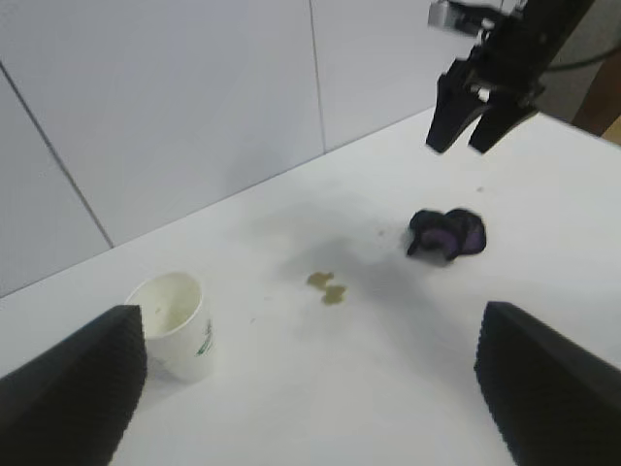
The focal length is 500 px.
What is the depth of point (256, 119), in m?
0.810
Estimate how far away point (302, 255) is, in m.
0.741
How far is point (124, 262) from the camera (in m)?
0.769
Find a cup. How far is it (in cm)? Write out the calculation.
Pixel: (171, 300)
Edges: (157, 278), (197, 379)
Apparent span = sqrt((197 - 157)**2 + (379 - 278)**2) = 109 px
Actual span ~ 12.8 cm
Distance from the camera = focal length * actual span / apparent span = 500 * 12.8 / 109 = 58.7 cm
